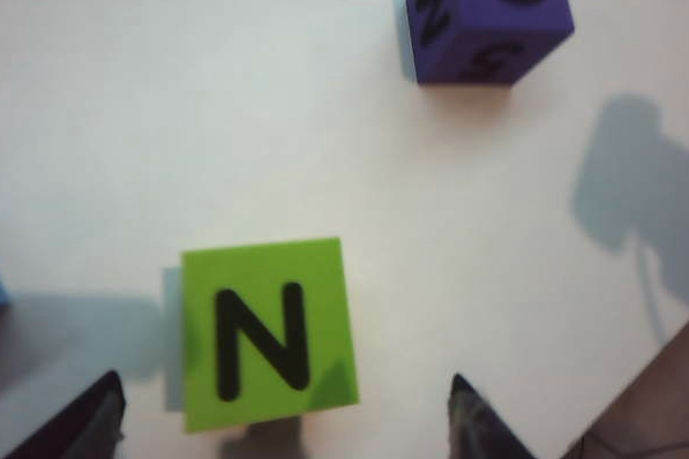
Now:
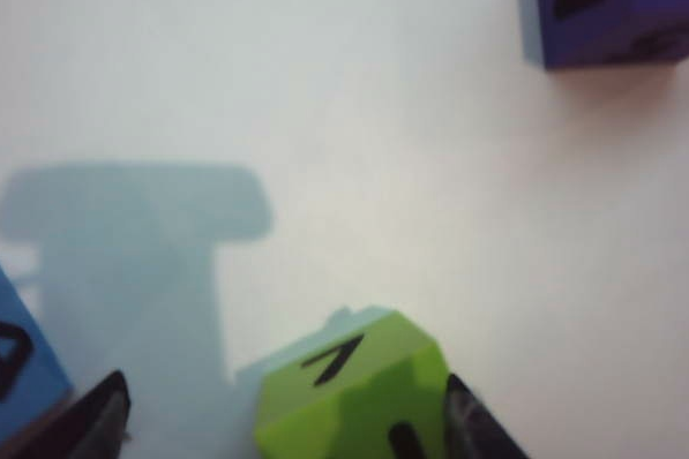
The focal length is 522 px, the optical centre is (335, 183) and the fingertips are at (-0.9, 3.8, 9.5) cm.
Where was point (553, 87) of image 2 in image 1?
[423, 96]
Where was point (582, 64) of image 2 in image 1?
[443, 81]
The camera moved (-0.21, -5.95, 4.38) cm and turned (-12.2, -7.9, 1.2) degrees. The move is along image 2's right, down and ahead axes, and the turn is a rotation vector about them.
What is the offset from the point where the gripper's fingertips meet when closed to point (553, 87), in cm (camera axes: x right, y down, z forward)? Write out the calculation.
In image 1: (423, 96)
Lens distortion: small
Without the rotation = (423, 96) rotated by (12.2, 7.9, -1.2) degrees = (504, -33)
Parallax in y = -33 - 87 = -120 px
Pixels from centre = -33 - 183 = -216 px
Depth = (focal length × move down - pixels from centre × move ahead) / parallax = (522 × (-5.95) - (-216) × 4.38) / (-120) = (-3105.9 - (-946.08)) / (-120) = -2159.82 / (-120) = 18.0 cm
Right of the camera = (x - centre x) × depth / focal length = (553 - 335) × 18.0 / 522 = 7.5 cm
Down from the camera = (y - centre y) × depth / focal length = (87 - 183) × 18.0 / 522 = -3.3 cm
From the fingertips = (right, down, depth) - fingertips = (7.5, -3.3, 18.0) - (-0.9, 3.8, 9.5) = (8.4, -7.1, 8.5) cm
If I closed now, would that point be between the fingertips? no
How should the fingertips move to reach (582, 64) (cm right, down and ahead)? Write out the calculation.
In image 1: (443, 81)
Lens distortion: small
Without the rotation = (443, 81) rotated by (12.2, 7.9, -1.2) degrees = (528, -52)
Parallax in y = -52 - 64 = -116 px
Pixels from centre = -52 - 183 = -235 px
Depth = (focal length × move down - pixels from centre × move ahead) / parallax = (522 × (-5.95) - (-235) × 4.38) / (-116) = (-3105.9 - (-1029.3)) / (-116) = -2076.6 / (-116) = 17.9 cm
Right of the camera = (x - centre x) × depth / focal length = (582 - 335) × 17.9 / 522 = 8.5 cm
Down from the camera = (y - centre y) × depth / focal length = (64 - 183) × 17.9 / 522 = -4.1 cm
From the fingertips = (right, down, depth) - fingertips = (8.5, -4.1, 17.9) - (-0.9, 3.8, 9.5) = (9.4, -7.9, 8.4) cm
If I closed now, would that point be between the fingertips? no
